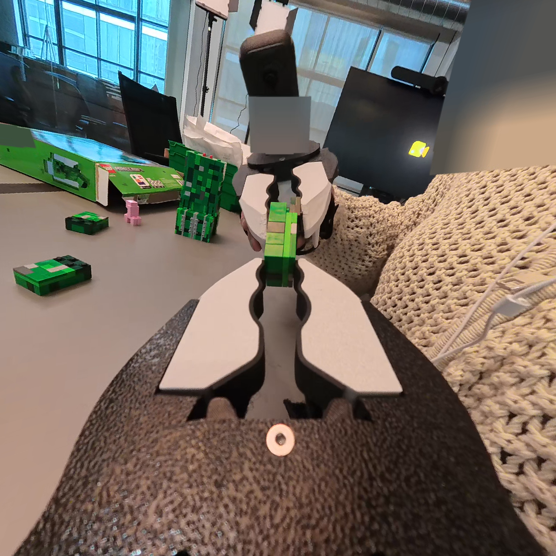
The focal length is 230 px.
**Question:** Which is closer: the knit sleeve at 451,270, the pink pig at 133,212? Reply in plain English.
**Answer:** The knit sleeve.

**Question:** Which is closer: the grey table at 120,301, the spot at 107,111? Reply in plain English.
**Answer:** The grey table at 120,301.

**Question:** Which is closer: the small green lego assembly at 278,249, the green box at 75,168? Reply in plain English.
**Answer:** The small green lego assembly.

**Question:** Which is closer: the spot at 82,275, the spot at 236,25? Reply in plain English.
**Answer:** The spot at 82,275.

